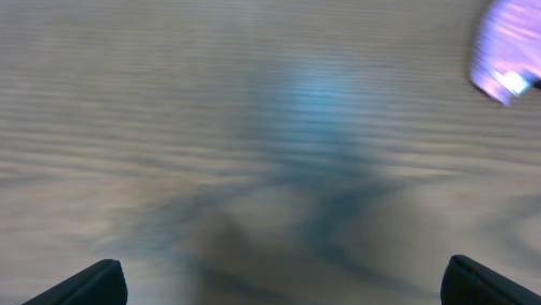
the surface at (145, 195) depth estimate: 202 millimetres.
depth reading for the surface at (60, 260): 186 millimetres.
the surface at (164, 84) distance from viewpoint: 234 millimetres.
distance from camera to the surface at (376, 237): 197 millimetres.
the surface at (443, 104) distance from lens: 236 millimetres.
the surface at (10, 126) z-depth: 216 millimetres.
camera range to the surface at (67, 222): 194 millimetres.
